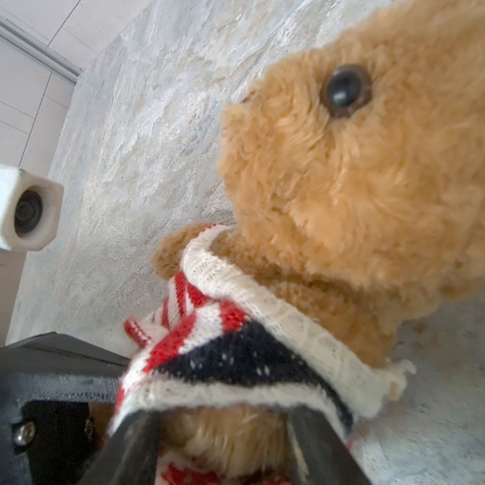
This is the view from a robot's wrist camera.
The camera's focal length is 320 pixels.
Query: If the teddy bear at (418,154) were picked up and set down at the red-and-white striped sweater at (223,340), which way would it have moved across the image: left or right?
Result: left
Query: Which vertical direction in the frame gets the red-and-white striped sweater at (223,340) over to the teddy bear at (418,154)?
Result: up
